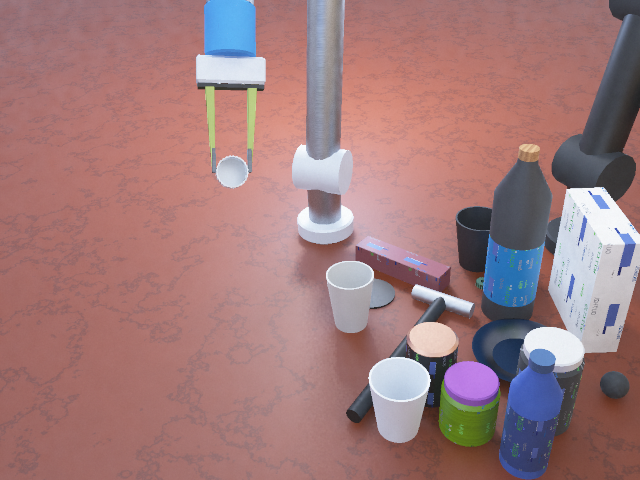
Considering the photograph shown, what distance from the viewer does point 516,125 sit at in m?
1.79

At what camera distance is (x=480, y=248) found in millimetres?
1193

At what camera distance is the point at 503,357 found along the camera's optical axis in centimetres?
103.3

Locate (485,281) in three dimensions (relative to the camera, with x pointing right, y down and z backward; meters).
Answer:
(0.283, 0.071, -1.102)

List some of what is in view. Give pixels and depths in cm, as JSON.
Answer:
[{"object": "jar", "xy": [469, 403], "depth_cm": 84.9}]

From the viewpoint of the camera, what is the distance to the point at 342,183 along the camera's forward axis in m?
1.28

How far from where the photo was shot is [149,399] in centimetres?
100.0

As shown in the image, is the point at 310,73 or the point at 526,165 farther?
the point at 310,73

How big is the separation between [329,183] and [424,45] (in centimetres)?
138.0

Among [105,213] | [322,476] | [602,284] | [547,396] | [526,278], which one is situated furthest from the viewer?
[105,213]

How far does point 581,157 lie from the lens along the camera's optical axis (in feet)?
3.82

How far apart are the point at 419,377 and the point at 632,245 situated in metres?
0.36

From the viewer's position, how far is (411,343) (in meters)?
0.92

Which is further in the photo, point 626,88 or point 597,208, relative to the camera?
point 626,88

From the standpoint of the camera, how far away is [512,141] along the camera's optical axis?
5.591 ft

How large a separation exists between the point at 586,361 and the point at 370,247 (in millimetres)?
434

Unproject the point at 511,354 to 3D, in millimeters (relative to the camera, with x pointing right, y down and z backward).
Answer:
(308, 184, -1038)

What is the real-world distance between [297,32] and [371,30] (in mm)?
304
